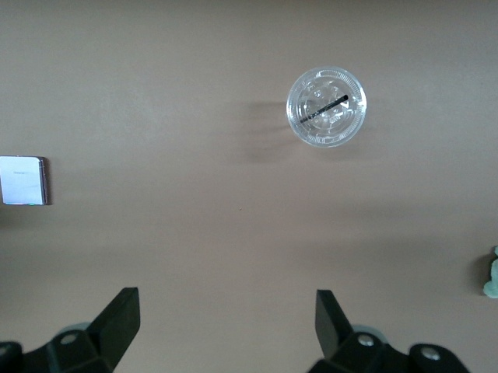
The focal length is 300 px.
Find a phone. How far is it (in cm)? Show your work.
Pixel: (23, 182)
Endpoints: (23, 156), (23, 204)
Size in the image = 204 - 156 = 48 px
Physical size ~ 8.7 cm
Depth = focal length * physical size / size in the image = 300 * 8.7 / 48 = 54.4 cm
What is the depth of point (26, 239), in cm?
55.9
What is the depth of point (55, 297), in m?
0.57
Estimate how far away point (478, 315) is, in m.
0.55
